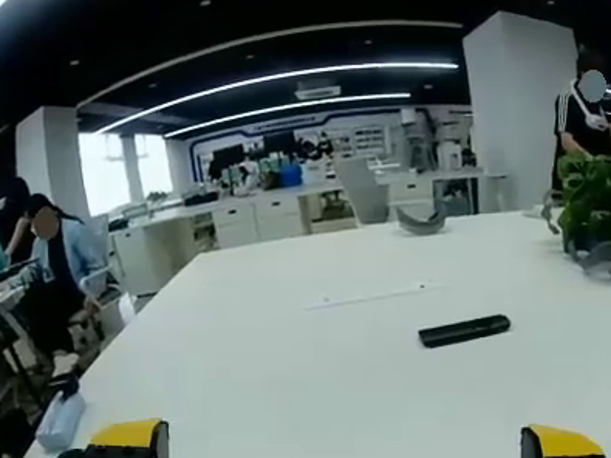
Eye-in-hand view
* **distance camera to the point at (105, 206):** 410.5 cm
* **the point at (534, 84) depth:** 202.1 cm
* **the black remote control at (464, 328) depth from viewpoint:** 44.5 cm
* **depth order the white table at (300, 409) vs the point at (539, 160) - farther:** The point at (539, 160)
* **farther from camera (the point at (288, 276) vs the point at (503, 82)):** The point at (503, 82)
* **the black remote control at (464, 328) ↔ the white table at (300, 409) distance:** 27.8 cm
